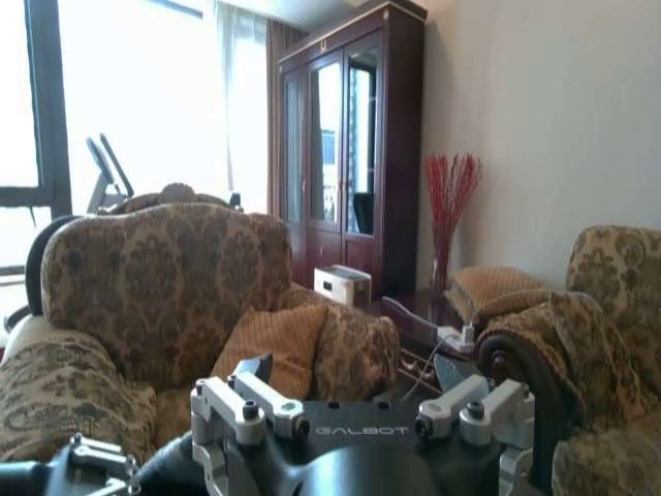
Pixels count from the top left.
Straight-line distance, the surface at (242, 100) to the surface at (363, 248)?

approx. 1.86 metres

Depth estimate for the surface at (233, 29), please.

approx. 3.39 metres

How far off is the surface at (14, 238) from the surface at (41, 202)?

approx. 0.27 metres

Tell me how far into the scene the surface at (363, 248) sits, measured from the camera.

approx. 2.73 metres

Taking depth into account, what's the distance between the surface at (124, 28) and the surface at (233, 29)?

approx. 0.97 metres

